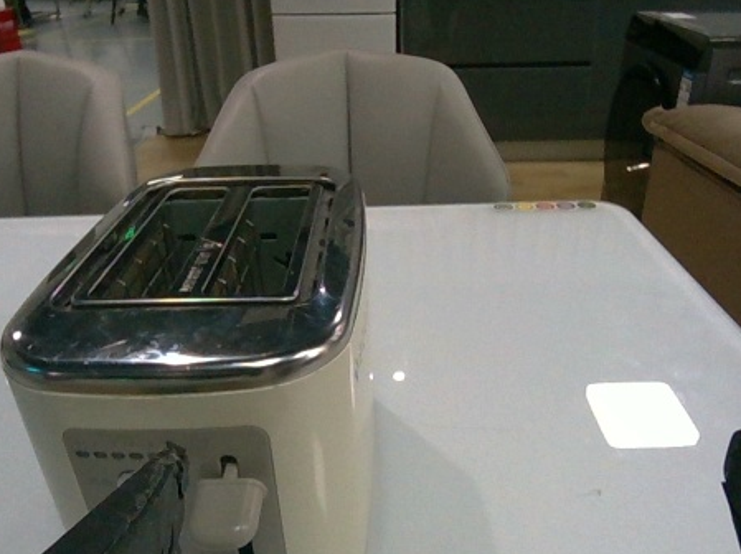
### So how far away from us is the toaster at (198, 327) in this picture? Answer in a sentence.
The toaster at (198, 327) appears at a camera distance of 0.268 meters.

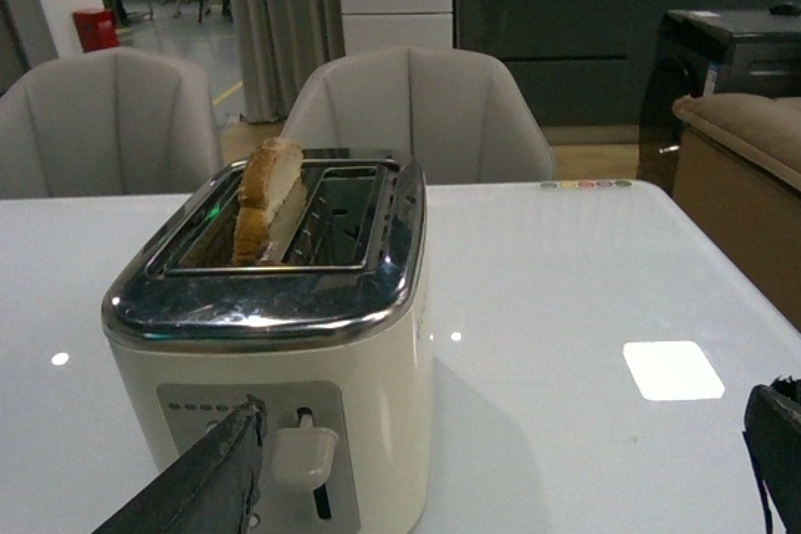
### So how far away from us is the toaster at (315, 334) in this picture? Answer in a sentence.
The toaster at (315, 334) appears at a camera distance of 0.249 meters.

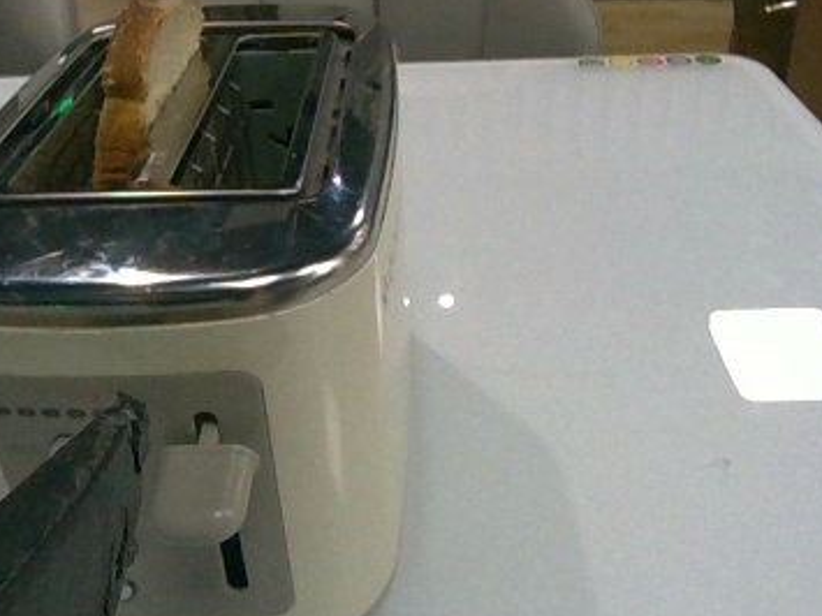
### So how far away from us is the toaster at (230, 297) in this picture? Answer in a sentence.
The toaster at (230, 297) appears at a camera distance of 0.249 meters.

